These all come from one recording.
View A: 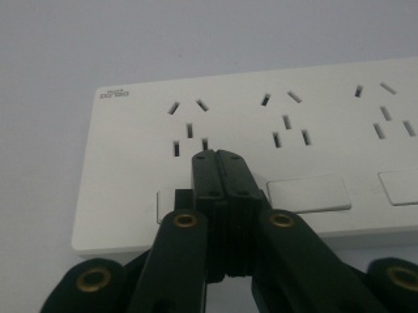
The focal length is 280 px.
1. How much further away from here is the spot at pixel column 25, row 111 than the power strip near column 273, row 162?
4.5 cm
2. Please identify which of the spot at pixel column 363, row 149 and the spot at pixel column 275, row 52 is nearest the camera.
the spot at pixel column 363, row 149
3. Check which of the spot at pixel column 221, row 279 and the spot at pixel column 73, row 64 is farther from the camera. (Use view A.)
the spot at pixel column 73, row 64
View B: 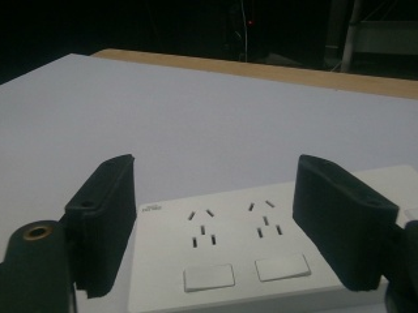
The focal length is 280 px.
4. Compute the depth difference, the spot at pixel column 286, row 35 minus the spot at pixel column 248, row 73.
128.0 cm
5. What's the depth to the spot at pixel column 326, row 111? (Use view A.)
13.4 cm
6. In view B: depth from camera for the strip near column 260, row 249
18.1 cm
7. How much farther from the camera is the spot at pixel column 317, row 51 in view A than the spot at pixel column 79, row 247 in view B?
12.5 cm
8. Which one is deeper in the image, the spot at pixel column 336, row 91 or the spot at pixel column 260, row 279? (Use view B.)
the spot at pixel column 336, row 91
